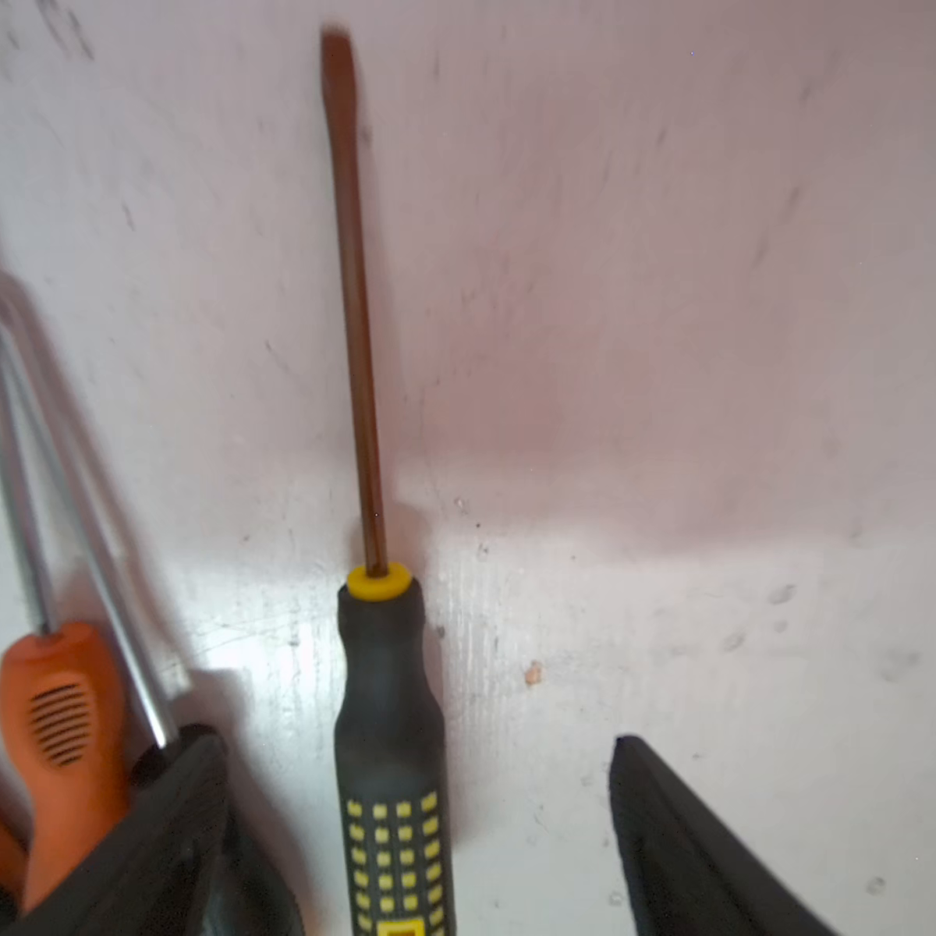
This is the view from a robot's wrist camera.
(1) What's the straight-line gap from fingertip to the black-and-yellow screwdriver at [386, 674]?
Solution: 0.018 m.
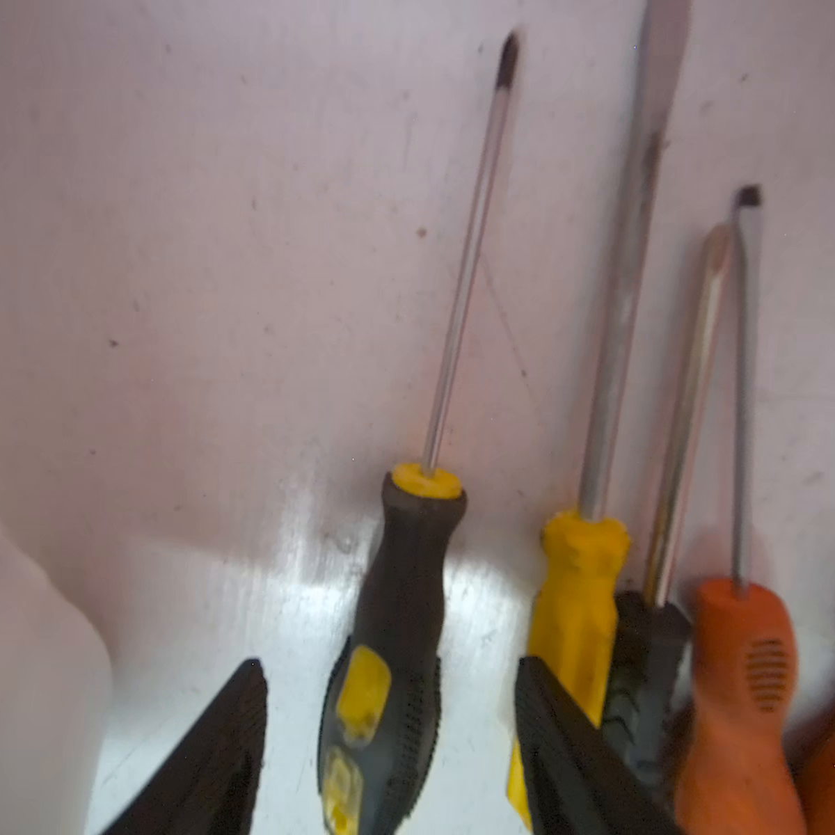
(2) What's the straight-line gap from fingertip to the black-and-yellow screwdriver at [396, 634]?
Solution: 0.012 m.
